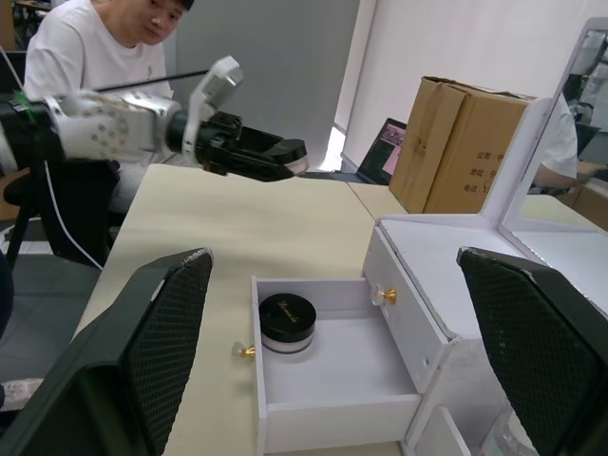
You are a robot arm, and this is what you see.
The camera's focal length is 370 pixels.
Question: If I drew a straight line from the person seen at (105, 42) to the surface at (273, 316), how long would it be?
Answer: The person seen at (105, 42) and the surface at (273, 316) are 0.915 m apart.

Question: How far is the surface at (273, 316) from where the picture was taken?
Answer: Seen from the camera, the surface at (273, 316) lies at a depth of 0.336 m.

Question: Given the person seen at (105, 42) and the surface at (356, 315), return the one farther from the camera.
Answer: Given the person seen at (105, 42) and the surface at (356, 315), the farther one from the lens is the person seen at (105, 42).

